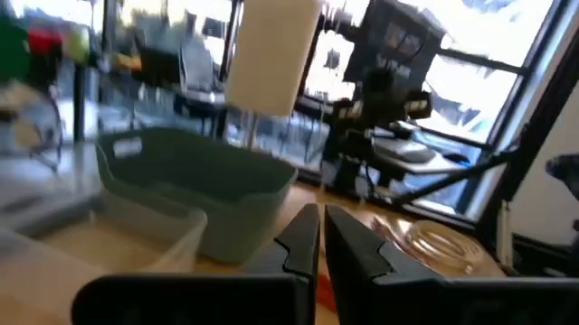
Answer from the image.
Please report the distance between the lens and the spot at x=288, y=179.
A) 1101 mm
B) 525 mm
B
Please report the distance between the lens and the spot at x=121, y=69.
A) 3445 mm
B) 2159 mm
B
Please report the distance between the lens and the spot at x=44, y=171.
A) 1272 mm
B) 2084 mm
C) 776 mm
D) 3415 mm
B
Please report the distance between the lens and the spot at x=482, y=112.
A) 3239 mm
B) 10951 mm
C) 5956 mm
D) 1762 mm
A
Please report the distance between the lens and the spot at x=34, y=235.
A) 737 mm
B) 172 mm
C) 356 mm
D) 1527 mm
C
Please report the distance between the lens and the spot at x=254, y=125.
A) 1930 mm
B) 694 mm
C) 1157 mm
B
